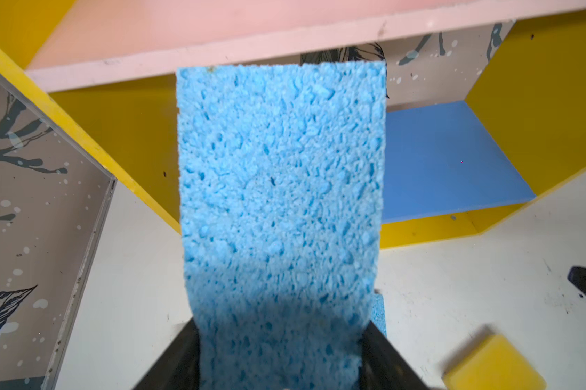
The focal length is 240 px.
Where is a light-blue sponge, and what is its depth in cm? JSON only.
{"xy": [281, 174], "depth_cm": 7.6}
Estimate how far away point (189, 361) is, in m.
0.076
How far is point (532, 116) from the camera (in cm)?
32.9
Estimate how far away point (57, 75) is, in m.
0.126
